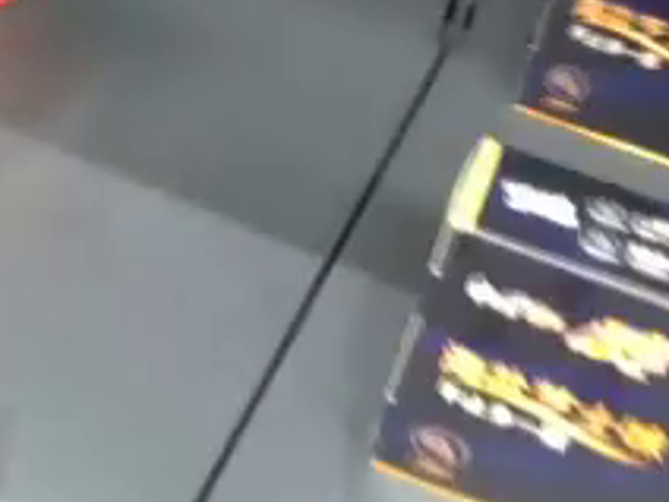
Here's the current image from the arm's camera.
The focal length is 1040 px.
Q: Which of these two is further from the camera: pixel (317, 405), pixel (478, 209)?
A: pixel (317, 405)
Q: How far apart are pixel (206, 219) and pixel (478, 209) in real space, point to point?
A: ~14.6 centimeters
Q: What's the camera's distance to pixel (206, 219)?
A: ~38.0 centimeters
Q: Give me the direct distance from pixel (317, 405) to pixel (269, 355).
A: ~2.4 centimeters
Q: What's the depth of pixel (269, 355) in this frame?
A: ~34.7 centimeters
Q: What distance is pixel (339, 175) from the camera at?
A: ~40.8 centimeters
